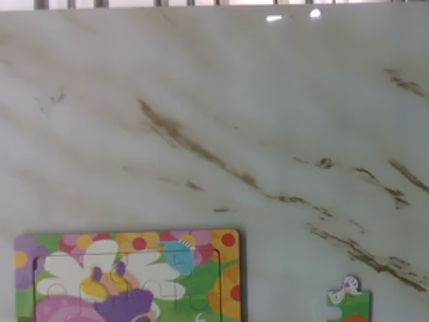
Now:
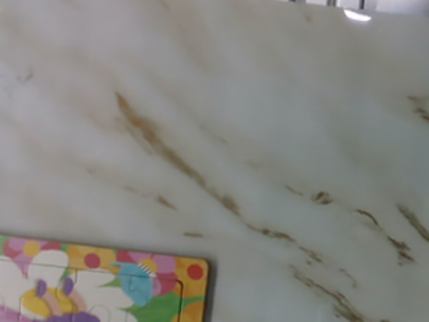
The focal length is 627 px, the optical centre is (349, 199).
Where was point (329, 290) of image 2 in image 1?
[342, 239]
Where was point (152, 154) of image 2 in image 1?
[177, 147]
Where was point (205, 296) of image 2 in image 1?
[239, 259]
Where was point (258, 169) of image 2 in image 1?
[268, 147]
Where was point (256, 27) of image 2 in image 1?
[250, 29]
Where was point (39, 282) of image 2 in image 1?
[95, 269]
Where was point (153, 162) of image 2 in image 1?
[179, 154]
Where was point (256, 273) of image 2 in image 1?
[279, 234]
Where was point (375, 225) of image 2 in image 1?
[372, 179]
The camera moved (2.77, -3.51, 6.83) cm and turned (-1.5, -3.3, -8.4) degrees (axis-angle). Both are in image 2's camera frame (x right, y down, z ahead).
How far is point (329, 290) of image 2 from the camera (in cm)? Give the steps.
Same point in image 1: (342, 239)
Lens distortion: small
Without the rotation = (342, 239) rotated by (1.5, 3.3, 8.4) degrees = (373, 224)
Shift in y = 224 − 290 = -66 px
Pixels from centre = 224 − 199 = 25 px
Depth = (focal length × move down − pixels from centre × move ahead) ÷ shift = (627 × (-3.51) − 25 × 6.83) ÷ (-66) = (-2200.77 − 170.75) ÷ (-66) = -2371.52 ÷ (-66) = 35.9 cm
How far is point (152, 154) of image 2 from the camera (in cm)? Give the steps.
Same point in image 1: (177, 147)
Lens distortion: small
Without the rotation = (177, 147) rotated by (1.5, 3.3, 8.4) degrees = (225, 110)
Shift in x = 225 − 152 = 73 px
Pixels from centre = 225 − 349 = -124 px
Depth = (focal length × move right − pixels from centre × move ahead) ÷ shift = (627 × 2.77 − (-124) × 6.83) ÷ 73 = (1736.79 − (-846.92)) ÷ 73 = 2583.71 ÷ 73 = 35.4 cm
